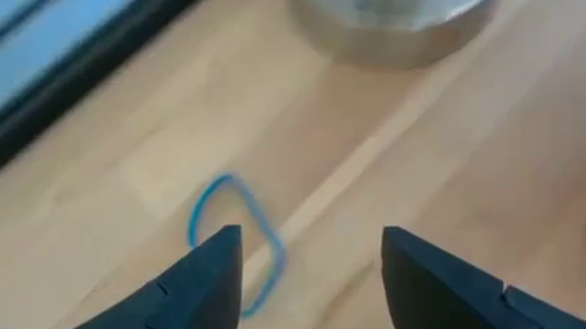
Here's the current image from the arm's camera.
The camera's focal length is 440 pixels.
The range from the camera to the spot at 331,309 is 20 centimeters.
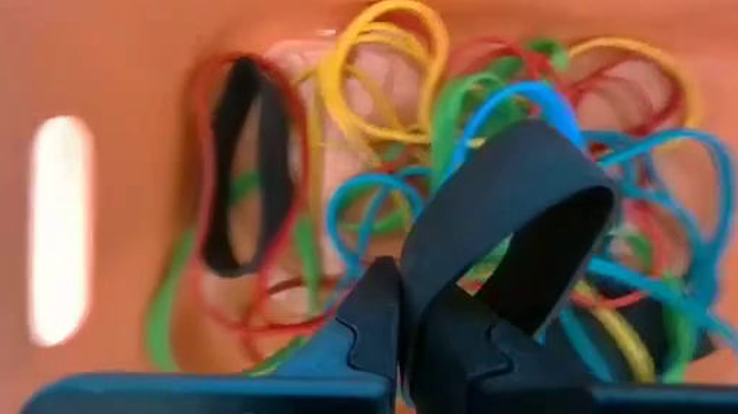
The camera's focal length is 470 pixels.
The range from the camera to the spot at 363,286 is 9 centimeters.
